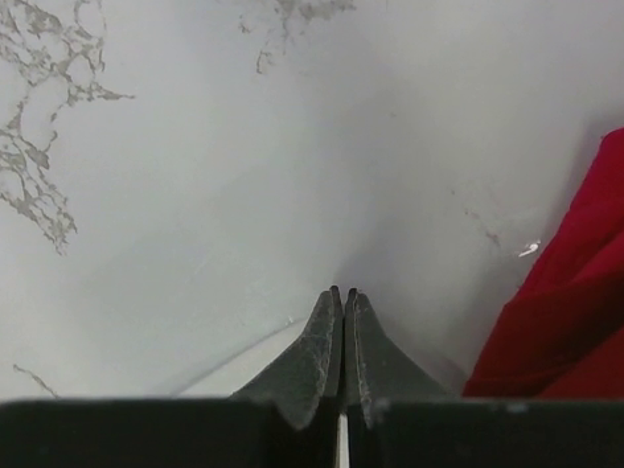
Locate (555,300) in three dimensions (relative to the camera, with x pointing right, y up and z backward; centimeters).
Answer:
(5.8, -1.6, -11.9)

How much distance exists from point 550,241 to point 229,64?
0.341 ft

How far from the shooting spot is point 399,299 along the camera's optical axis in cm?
15.0

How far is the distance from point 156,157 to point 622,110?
0.13m

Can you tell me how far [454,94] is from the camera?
0.457 feet

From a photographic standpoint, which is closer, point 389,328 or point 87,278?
point 389,328

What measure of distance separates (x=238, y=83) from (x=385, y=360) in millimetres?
96

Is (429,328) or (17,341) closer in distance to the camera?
(429,328)

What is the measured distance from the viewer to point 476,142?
14.0 centimetres

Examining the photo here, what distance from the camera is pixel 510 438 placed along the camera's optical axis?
3.1 cm

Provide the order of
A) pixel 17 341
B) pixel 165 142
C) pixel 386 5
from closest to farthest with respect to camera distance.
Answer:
pixel 386 5 < pixel 165 142 < pixel 17 341

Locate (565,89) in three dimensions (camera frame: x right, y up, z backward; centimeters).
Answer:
(6.8, 3.9, -13.3)

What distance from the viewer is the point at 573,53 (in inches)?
5.16

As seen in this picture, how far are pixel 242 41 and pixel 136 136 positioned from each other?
44mm

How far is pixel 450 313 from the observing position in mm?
147

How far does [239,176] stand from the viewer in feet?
0.51

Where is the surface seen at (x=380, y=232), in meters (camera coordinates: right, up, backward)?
(0.020, 0.001, -0.149)

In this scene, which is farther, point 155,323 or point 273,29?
point 155,323

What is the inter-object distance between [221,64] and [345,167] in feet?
0.16

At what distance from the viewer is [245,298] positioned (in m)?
0.16

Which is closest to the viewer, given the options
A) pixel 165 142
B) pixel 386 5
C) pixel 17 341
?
pixel 386 5

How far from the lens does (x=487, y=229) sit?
0.464ft

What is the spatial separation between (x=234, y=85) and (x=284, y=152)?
2.5cm
